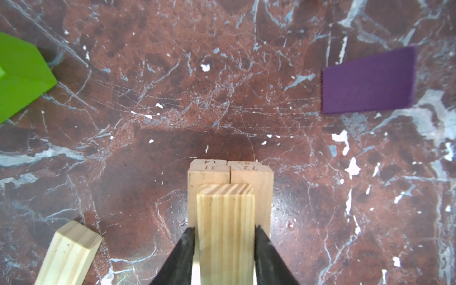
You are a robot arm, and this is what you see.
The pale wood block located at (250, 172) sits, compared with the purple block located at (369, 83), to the left in the photo.
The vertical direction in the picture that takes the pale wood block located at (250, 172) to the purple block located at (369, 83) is up.
